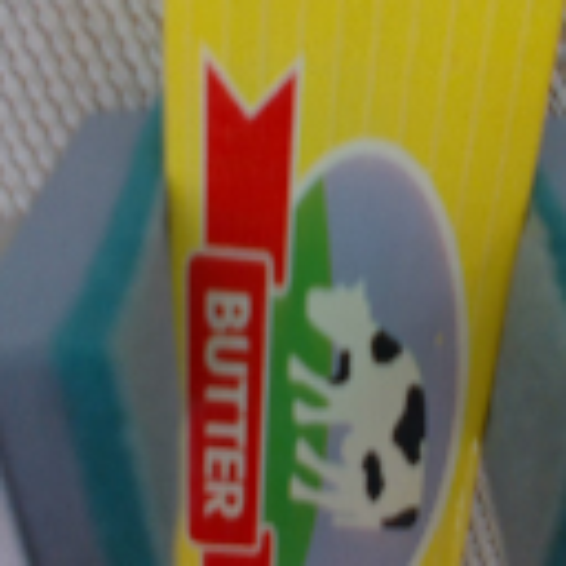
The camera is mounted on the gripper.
**Question:** Need depth of pixel (x=289, y=28) from the camera.
**Answer:** 5.6 centimetres

